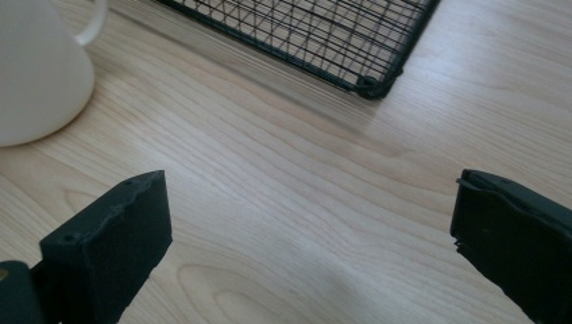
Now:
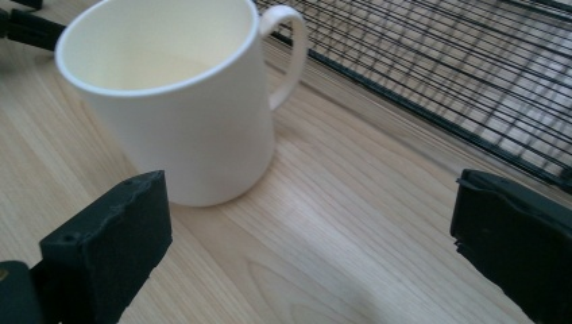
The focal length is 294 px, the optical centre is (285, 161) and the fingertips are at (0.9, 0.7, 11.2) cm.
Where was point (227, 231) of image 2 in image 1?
[42, 166]
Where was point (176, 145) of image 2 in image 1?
out of view
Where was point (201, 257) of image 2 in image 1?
[11, 194]
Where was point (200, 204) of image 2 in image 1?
[9, 143]
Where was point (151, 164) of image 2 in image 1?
out of view
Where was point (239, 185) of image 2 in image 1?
[55, 120]
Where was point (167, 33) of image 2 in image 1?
out of view
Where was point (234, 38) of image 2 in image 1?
out of view
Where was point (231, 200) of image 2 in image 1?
[46, 136]
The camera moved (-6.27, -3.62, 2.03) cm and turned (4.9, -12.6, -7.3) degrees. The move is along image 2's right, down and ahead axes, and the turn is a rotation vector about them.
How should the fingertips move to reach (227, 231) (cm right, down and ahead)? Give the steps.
Match in image 1: (42, 166)
Lens distortion: small
Corrected for the turn = (42, 166) rotated by (-4.9, 12.6, 7.3) degrees = (135, 166)
Shift in x = 135 - 227 = -92 px
Pixels from centre = 135 - 285 = -150 px
Depth = (focal length × move right - pixels from centre × move ahead) / shift = (294 × (-6.27) - (-150) × 2.03) / (-92) = (-1843.38 - (-304.5)) / (-92) = -1538.88 / (-92) = 16.7 cm
Right of the camera = (x - centre x) × depth / focal length = (227 - 285) × 16.7 / 294 = -3.3 cm
Down from the camera = (y - centre y) × depth / focal length = (231 - 161) × 16.7 / 294 = 4.0 cm
From the fingertips = (right, down, depth) - fingertips = (-3.3, 4.0, 16.7) - (0.9, 0.7, 11.2) = (-4.2, 3.3, 5.5) cm
Is that point where the fingertips would close? no
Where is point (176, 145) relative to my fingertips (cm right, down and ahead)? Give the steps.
Match in image 1: out of view, so can't triangulate
Estimated depth ≈ 12.2 cm
Right of the camera = (x - centre x) × depth / focal length = (176 - 285) × 12.2 / 294 = -4.5 cm
Down from the camera = (y - centre y) × depth / focal length = (145 - 161) × 12.2 / 294 = -0.7 cm
From the fingertips = (right, down, depth) - fingertips = (-4.5, -0.7, 12.2) - (0.9, 0.7, 11.2) = (-5.4, -1.4, 1.0) cm
Is that point where the fingertips would close? no
